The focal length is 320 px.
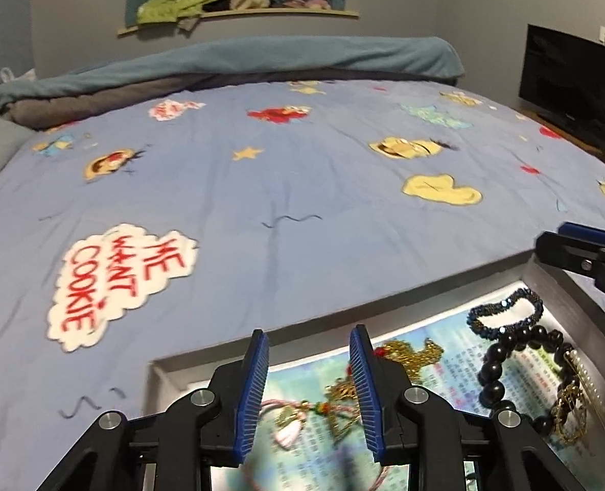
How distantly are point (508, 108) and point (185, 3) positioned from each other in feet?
6.102

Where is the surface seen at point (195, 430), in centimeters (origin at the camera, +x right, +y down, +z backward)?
(-2.5, 4.3, -6.2)

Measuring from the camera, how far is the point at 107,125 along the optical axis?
629mm

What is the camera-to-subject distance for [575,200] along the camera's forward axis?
13.33 inches

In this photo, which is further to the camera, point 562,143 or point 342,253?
point 562,143

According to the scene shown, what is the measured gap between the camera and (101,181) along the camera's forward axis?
15.82 inches

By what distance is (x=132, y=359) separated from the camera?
18.2 centimetres

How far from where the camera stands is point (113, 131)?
58.7 cm

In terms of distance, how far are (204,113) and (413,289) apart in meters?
0.625

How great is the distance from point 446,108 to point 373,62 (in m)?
0.397

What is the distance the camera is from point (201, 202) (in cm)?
34.1

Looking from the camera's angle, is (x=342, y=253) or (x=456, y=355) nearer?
(x=456, y=355)

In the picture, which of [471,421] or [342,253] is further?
[342,253]

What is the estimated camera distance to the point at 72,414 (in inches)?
5.64

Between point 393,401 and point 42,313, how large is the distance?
0.291 meters

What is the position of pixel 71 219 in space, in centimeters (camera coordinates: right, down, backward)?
(-29.6, -3.7, -32.3)

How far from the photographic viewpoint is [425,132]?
0.519 m
